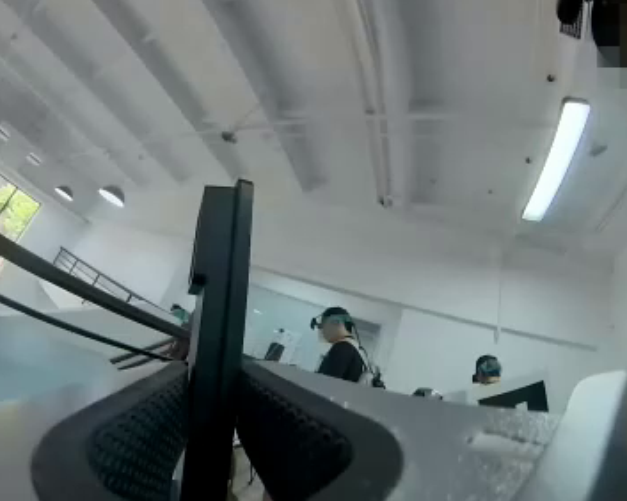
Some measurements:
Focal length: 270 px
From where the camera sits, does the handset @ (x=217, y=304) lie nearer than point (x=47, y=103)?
yes
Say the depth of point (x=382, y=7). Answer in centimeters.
approx. 159.9 cm
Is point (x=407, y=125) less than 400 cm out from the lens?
yes
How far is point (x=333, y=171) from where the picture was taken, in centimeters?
approx. 359.0 cm
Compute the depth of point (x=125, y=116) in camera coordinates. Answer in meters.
approx. 3.335 m
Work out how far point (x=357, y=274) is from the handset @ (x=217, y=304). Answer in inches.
approx. 135.1 in
